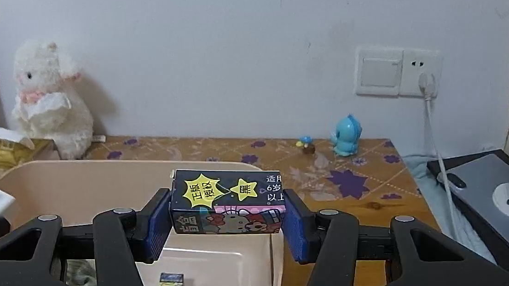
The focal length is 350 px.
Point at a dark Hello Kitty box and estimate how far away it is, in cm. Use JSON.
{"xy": [227, 205], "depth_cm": 12.7}
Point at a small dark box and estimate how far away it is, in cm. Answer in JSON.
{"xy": [172, 283], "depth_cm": 30.8}
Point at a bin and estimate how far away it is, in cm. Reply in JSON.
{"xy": [137, 175], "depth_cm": 35.5}
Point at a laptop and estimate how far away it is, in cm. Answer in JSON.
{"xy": [488, 185], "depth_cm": 48.8}
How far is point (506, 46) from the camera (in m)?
0.526
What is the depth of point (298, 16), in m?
0.567
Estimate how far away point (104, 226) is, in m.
0.088
